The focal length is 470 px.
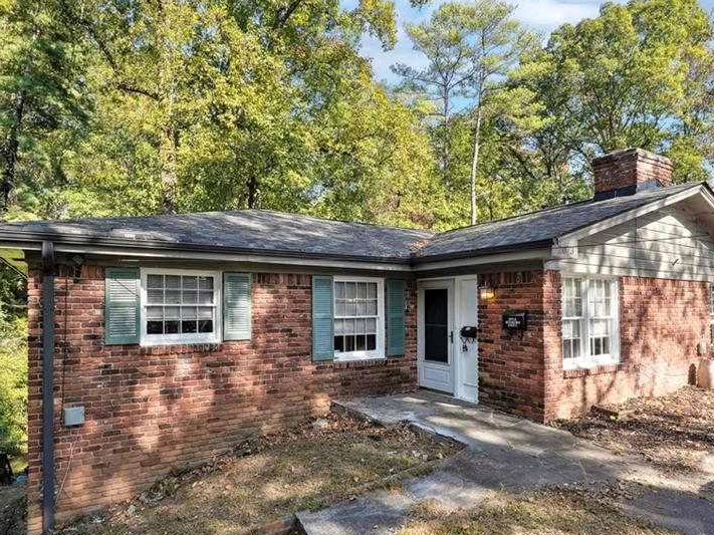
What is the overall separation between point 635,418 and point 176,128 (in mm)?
14892

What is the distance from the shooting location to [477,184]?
24.6m

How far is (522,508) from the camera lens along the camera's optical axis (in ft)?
14.4

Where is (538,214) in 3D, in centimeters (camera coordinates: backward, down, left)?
(-958, -107, -372)

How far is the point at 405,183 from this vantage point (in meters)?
19.4

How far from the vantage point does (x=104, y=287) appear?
6.18m

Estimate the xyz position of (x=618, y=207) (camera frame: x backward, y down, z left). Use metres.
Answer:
(-8.17, -1.04, -4.56)

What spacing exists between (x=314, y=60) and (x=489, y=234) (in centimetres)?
1330

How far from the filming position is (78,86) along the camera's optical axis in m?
16.0

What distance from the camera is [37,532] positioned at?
18.1 feet

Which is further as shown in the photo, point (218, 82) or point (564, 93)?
point (564, 93)

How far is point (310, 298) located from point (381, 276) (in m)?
1.52

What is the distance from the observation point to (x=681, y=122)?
23440mm

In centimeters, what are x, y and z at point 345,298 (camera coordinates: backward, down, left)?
(-828, 56, 18)

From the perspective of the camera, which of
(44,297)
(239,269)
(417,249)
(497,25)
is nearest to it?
(44,297)

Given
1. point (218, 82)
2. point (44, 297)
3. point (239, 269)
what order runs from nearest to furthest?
point (44, 297)
point (239, 269)
point (218, 82)

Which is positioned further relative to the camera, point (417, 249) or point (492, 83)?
point (492, 83)

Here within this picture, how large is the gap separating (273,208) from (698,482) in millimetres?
14562

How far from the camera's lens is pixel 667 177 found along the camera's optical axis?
1030 centimetres

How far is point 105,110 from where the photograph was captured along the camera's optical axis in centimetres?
1526

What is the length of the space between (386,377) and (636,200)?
5566 mm

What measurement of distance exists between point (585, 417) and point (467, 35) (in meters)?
19.6

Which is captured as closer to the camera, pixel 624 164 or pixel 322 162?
pixel 624 164
